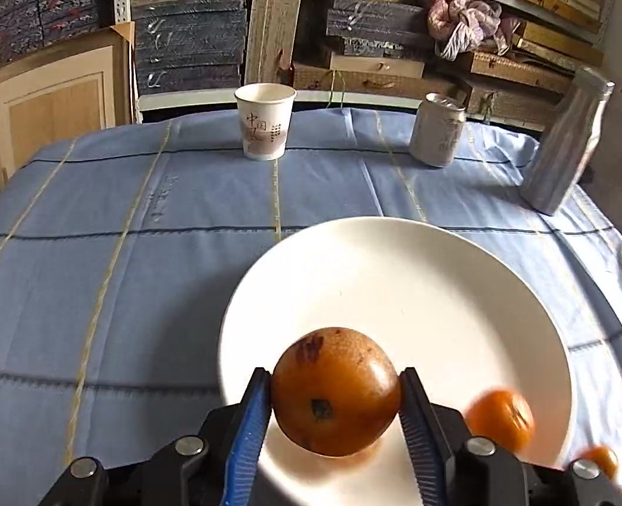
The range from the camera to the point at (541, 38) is one hundred two centimetres.
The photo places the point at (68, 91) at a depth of ninety-two centimetres.
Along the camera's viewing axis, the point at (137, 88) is one hundred ten centimetres out.
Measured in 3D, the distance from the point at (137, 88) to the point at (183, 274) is one hundred fourteen centimetres.
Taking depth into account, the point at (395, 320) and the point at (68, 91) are one hundred twenty-five centimetres apart.
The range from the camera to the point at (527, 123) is one hundred twenty-eight centimetres.
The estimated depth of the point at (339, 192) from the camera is forty centimetres.
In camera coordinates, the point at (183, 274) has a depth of thirty centimetres.
